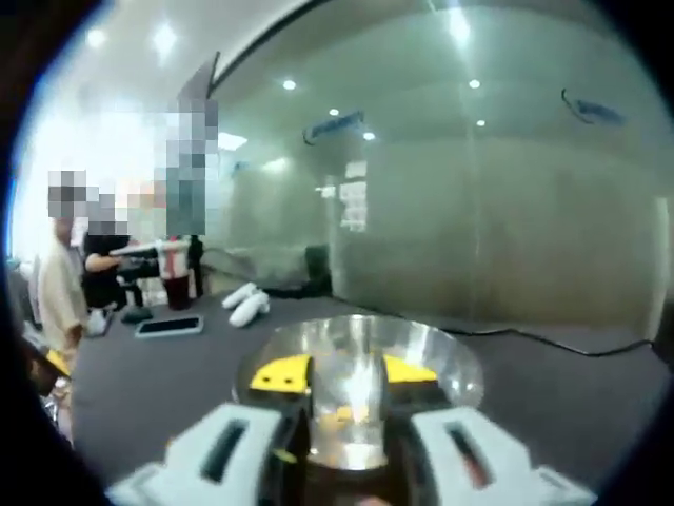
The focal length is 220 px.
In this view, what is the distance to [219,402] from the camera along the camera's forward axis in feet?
0.623

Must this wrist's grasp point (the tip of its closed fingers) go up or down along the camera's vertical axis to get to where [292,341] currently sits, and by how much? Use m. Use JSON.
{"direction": "down", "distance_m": 0.031}

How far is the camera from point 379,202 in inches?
21.98

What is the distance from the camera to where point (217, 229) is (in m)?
1.166

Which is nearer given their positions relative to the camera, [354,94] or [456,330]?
[456,330]

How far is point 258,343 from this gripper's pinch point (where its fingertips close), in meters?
0.297

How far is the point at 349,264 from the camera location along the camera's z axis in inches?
25.56

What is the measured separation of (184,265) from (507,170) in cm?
80.9

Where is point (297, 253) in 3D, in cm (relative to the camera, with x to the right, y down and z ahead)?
(-17.1, -0.7, 76.3)

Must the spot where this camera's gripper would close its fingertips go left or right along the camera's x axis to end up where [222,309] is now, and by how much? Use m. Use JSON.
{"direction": "left", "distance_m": 0.334}

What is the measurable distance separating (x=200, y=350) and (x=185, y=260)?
29.4cm

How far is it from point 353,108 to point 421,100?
21.3 centimetres

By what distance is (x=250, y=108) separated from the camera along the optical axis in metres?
0.876

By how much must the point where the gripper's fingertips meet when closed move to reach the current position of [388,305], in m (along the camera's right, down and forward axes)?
(0.101, 0.079, 0.454)

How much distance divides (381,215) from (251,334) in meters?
0.416

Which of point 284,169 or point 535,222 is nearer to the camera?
point 535,222

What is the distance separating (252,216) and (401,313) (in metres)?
0.757

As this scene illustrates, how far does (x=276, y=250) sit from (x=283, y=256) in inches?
1.89

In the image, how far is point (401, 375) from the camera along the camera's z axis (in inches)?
3.29

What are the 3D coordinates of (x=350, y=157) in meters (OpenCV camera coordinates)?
(0.011, -0.279, 0.590)

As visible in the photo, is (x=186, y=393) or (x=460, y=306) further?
(x=460, y=306)

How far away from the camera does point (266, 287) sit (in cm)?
66.9

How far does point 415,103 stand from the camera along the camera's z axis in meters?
0.452

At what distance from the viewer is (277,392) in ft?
0.231

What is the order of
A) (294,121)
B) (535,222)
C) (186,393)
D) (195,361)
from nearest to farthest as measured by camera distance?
(186,393) < (195,361) < (535,222) < (294,121)

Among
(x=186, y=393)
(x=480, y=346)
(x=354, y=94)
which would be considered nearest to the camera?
(x=186, y=393)

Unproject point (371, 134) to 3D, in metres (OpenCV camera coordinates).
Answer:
(0.068, -0.331, 0.540)
